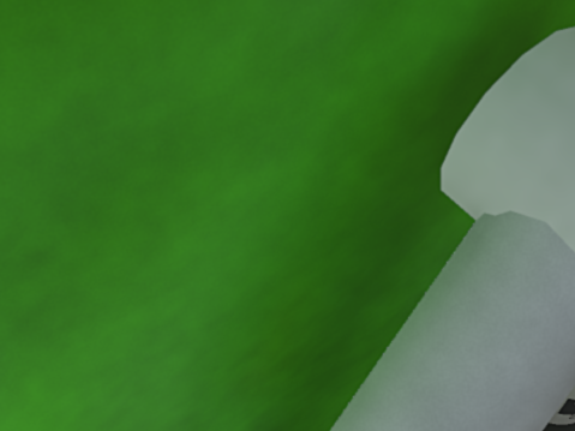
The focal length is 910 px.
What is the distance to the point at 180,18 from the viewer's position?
0.769 feet

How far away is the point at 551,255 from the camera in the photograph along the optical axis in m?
0.291

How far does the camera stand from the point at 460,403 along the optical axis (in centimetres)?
29.5

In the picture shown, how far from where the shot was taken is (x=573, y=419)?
30.12 inches

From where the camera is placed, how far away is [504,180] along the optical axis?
0.299m

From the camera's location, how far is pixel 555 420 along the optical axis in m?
0.767

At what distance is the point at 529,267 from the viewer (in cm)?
29.3
